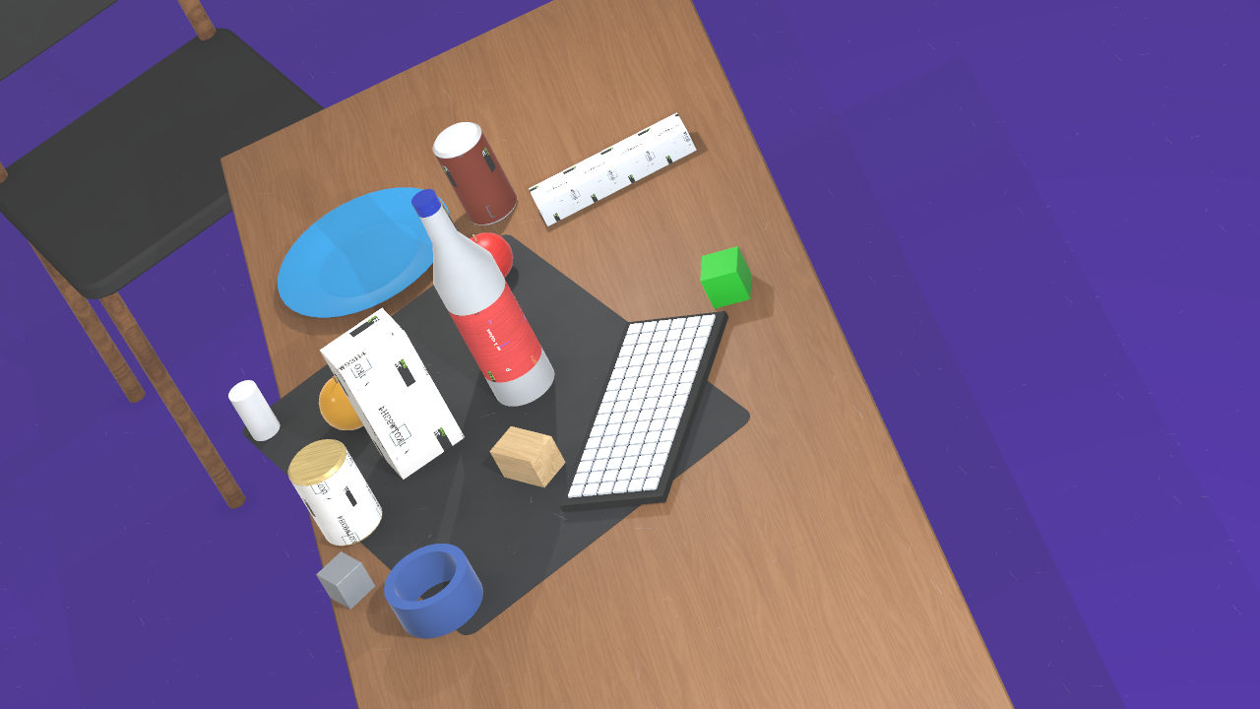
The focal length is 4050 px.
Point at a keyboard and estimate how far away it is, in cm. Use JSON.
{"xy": [645, 412], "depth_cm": 465.6}
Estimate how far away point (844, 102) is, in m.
6.138
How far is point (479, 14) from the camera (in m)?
6.711
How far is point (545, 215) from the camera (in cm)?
501.7
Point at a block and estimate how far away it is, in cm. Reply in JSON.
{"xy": [725, 277], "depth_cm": 474.4}
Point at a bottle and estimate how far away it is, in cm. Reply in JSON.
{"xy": [484, 309], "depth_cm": 469.1}
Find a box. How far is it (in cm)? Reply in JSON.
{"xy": [392, 393], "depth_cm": 470.3}
